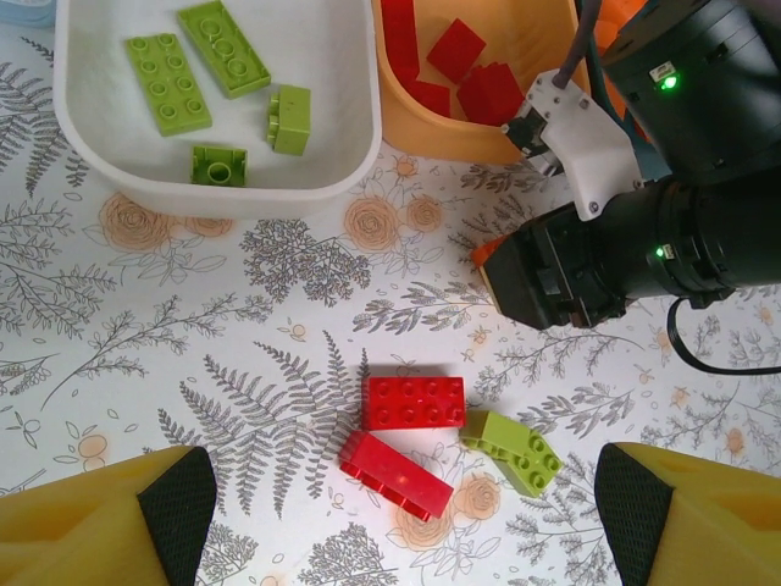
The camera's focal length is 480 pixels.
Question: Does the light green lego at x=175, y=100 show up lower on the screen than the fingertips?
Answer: No

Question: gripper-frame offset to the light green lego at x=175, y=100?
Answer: 0.139 m left, 0.052 m up and 0.246 m forward

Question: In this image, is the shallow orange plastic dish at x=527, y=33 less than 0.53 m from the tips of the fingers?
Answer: Yes

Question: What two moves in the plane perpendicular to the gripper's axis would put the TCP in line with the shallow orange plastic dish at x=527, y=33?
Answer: 0.110 m right and 0.096 m up

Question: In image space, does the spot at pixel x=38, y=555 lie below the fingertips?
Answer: Yes

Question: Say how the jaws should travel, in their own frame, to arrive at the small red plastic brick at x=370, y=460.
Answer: 0.016 m left, 0.127 m down and 0.128 m forward

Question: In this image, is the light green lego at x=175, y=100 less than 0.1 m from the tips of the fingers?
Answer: No

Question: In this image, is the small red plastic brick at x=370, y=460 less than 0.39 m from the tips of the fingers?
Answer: Yes

